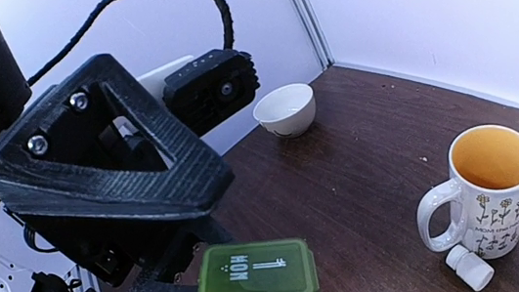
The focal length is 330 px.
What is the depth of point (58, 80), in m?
0.497
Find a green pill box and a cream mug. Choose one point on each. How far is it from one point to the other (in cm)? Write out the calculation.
Green pill box: pixel (261, 272), depth ≈ 11.4 cm
Cream mug: pixel (494, 160), depth ≈ 28.2 cm
Difference across the image ≈ 25.4 cm
Depth difference = 28.2 - 11.4 = 16.8 cm
Total distance = √(difference across the image² + depth difference²) = √(25.4² + 16.8²) = 30.5 cm
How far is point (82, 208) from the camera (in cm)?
8.6
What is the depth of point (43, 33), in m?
0.451
